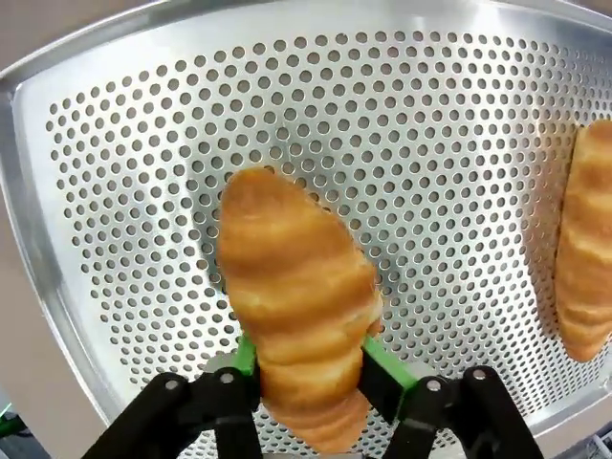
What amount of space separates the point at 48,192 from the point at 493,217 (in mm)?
212

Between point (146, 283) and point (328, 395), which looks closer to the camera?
point (328, 395)

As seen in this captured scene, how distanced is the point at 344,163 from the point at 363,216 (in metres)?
0.024

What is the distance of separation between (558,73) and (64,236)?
0.845ft

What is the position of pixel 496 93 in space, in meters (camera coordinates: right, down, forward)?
(0.085, -0.064, 0.130)

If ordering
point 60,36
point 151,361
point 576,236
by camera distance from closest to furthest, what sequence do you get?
point 60,36 → point 576,236 → point 151,361

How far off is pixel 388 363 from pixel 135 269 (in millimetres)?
115

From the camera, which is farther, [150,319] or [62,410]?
[62,410]

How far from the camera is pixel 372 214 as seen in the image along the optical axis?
145 millimetres

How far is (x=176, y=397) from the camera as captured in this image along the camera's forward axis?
0.087 metres

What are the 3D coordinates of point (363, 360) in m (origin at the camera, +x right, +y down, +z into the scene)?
(0.021, 0.047, 0.123)

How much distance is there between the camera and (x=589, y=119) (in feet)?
0.445

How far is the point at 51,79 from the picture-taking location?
0.113 m

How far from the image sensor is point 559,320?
6.29 inches

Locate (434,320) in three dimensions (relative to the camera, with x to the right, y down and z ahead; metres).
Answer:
(0.065, 0.043, 0.165)

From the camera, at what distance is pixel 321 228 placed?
0.379 ft

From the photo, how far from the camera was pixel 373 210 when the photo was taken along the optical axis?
0.472 feet

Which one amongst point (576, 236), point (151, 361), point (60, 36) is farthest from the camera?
point (151, 361)

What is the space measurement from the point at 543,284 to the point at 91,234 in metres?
0.239

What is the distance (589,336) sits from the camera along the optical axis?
0.143 m

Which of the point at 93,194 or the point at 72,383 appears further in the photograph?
the point at 72,383

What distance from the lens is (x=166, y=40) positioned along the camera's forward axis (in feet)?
0.376

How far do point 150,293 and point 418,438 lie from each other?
0.128 m
